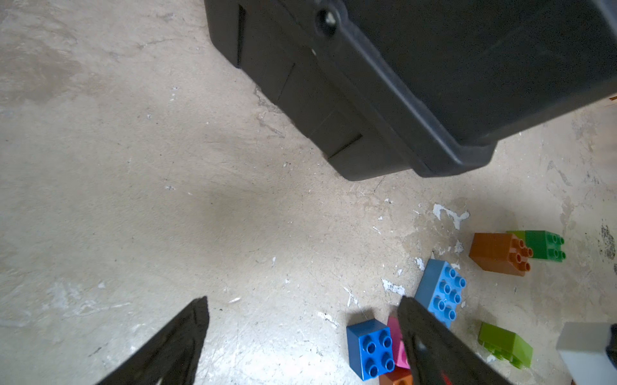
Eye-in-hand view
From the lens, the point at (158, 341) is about 0.069 m away.
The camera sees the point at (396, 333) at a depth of 0.192 m.
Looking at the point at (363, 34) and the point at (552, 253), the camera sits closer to the point at (363, 34).
